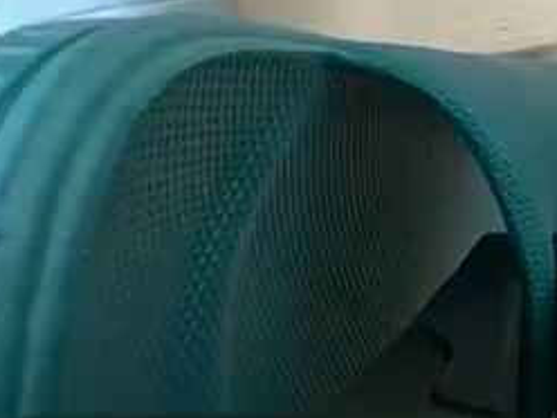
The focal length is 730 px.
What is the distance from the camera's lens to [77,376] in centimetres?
8.5

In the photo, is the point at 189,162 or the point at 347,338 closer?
the point at 189,162

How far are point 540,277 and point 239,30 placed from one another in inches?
2.02

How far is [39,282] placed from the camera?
7.9 cm

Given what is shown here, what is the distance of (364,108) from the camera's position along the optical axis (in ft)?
0.40

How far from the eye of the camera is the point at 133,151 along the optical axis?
3.48 inches

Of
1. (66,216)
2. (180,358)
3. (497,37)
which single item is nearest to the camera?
(66,216)

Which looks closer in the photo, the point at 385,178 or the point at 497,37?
the point at 385,178

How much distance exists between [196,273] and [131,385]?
0.054 feet

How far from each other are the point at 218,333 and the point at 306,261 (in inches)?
0.77

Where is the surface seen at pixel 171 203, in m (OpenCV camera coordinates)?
(-0.013, -0.001, 0.097)

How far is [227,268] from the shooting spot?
0.11 metres

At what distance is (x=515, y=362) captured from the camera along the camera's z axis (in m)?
0.07

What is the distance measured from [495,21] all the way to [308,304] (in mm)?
235

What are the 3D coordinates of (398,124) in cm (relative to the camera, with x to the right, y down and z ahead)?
(2.1, -1.5, 12.6)

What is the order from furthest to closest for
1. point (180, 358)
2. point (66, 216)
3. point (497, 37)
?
point (497, 37) → point (180, 358) → point (66, 216)

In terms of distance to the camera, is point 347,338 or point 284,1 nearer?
point 347,338

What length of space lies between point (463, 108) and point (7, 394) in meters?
0.06

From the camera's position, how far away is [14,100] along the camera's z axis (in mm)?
81

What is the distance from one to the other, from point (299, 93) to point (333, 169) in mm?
16

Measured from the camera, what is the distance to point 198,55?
0.09 meters

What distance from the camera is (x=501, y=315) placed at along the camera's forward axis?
0.07m

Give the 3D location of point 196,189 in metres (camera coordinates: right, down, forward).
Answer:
(-0.010, -0.003, 0.100)
